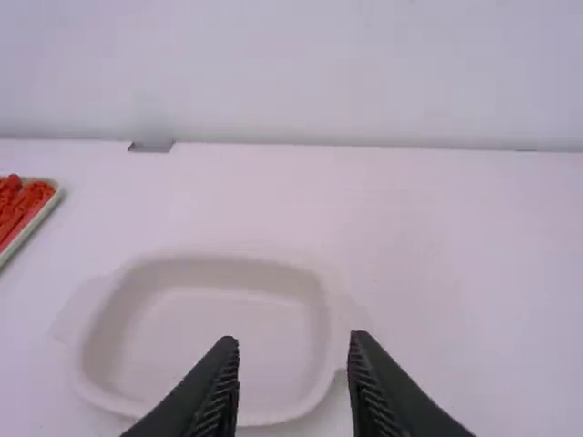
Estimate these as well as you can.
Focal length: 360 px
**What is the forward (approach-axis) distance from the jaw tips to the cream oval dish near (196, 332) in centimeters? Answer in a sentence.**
The forward offset of the cream oval dish near (196, 332) from the gripper's fingertips along the gripper's axis is 16.4 cm.

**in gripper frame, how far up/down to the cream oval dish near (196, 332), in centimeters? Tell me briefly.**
You'd move 14.7 cm down.

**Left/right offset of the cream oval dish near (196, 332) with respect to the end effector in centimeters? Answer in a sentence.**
For the fingers to line up with the cream oval dish near (196, 332), the hand should shift 8.5 cm to the left.

